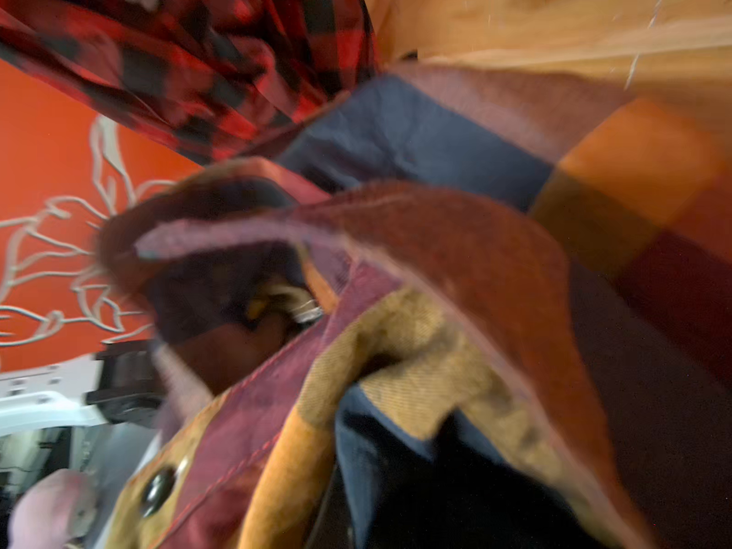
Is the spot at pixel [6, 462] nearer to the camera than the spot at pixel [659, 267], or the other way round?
The spot at pixel [659, 267].

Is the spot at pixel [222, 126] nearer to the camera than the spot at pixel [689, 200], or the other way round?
The spot at pixel [689, 200].

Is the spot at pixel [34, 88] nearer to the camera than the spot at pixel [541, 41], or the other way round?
The spot at pixel [541, 41].

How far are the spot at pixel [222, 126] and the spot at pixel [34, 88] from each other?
Roughly 33.6cm.

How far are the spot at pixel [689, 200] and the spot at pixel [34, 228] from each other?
Roughly 76.2cm.

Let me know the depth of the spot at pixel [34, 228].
Roughly 49.7cm.

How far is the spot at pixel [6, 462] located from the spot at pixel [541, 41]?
Roughly 162.8cm.

